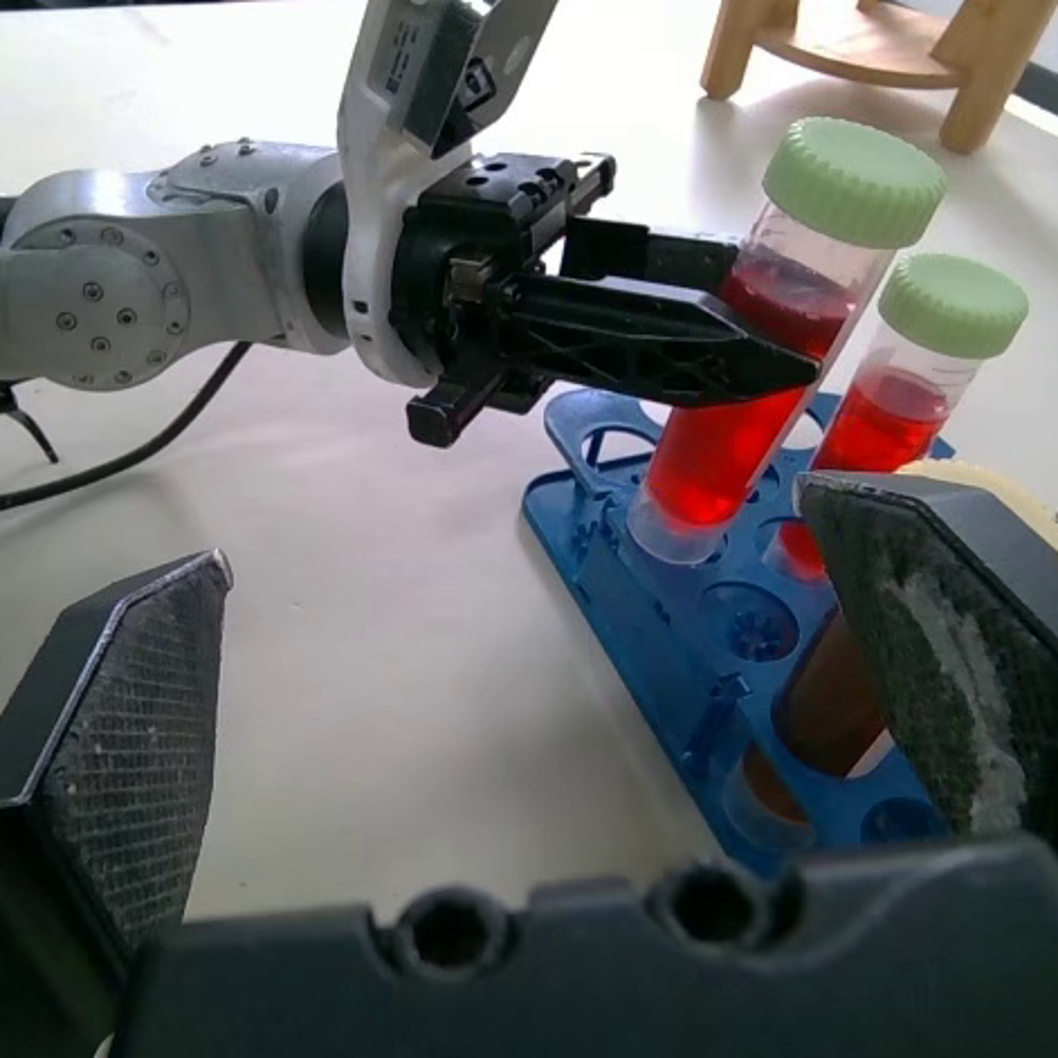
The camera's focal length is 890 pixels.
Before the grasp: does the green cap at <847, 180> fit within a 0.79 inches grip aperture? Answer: No.
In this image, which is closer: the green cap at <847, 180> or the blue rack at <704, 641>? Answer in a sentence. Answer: It's the green cap.
